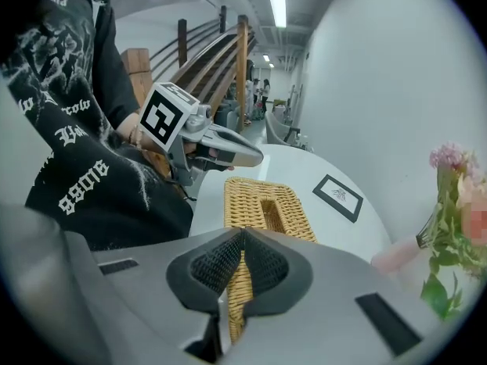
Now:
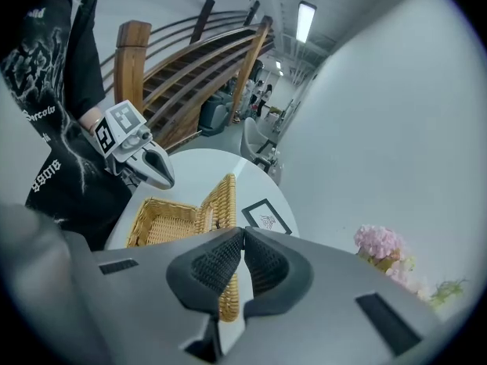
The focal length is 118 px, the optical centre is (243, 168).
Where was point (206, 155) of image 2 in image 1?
hidden
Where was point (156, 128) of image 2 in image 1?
hidden
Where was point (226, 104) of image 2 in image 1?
[235, 109]
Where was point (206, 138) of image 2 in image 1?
hidden
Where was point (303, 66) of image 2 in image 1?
[291, 51]
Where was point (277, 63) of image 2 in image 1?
[265, 57]
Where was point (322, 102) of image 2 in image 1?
[329, 75]
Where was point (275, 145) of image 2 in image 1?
[299, 131]
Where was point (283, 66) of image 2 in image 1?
[272, 58]
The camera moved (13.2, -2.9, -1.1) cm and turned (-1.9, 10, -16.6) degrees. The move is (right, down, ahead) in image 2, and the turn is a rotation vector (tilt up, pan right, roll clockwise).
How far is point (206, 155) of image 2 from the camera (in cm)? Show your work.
Match in image 1: hidden, so can't triangulate
Depth by eye ≈ 51.1 cm
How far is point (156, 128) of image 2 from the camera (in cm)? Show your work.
Match in image 1: hidden, so can't triangulate
Depth by eye ≈ 115.4 cm
